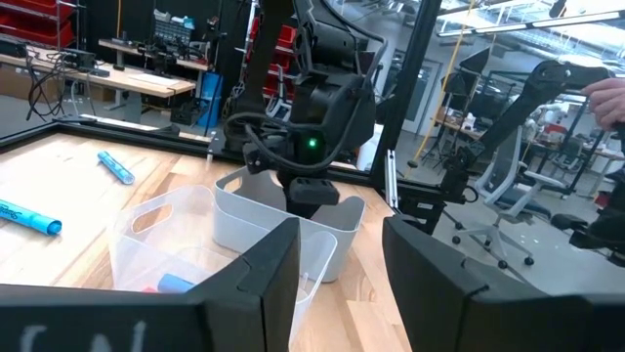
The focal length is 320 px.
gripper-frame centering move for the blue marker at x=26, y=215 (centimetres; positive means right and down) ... (-34, 11)
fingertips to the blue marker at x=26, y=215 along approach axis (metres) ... 0.23
